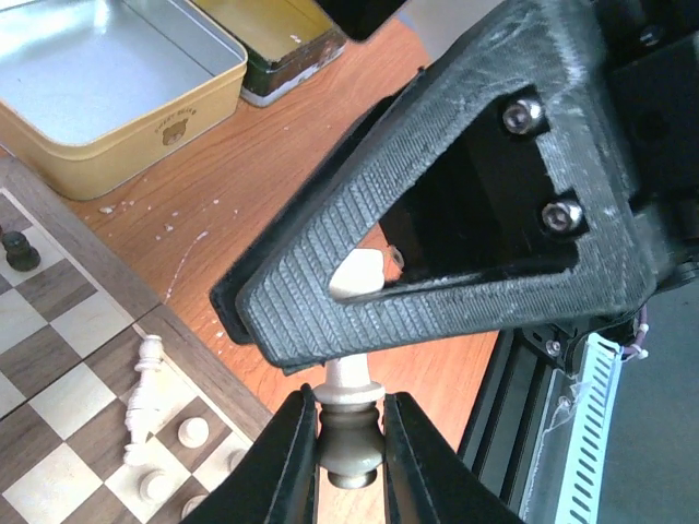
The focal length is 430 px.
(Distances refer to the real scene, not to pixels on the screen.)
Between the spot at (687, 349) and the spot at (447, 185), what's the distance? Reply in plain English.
Looks like 55.2 centimeters.

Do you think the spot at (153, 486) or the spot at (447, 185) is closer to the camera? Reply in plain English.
The spot at (447, 185).

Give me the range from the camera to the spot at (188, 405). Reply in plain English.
Close to 24.7 centimeters.

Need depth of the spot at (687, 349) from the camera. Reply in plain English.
49.7 centimeters.

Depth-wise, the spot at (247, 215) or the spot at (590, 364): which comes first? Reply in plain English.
The spot at (247, 215).

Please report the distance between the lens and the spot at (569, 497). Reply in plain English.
About 34.5 centimeters from the camera.

